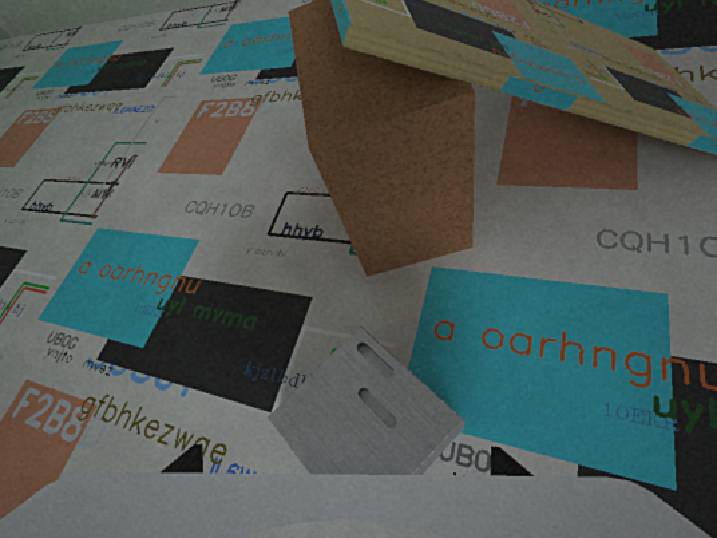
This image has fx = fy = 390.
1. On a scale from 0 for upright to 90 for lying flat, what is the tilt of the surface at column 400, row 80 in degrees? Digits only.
90
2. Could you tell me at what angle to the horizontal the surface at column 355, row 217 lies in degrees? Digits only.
90
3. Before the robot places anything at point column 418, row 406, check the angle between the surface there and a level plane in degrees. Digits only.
0
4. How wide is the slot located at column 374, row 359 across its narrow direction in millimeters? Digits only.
6
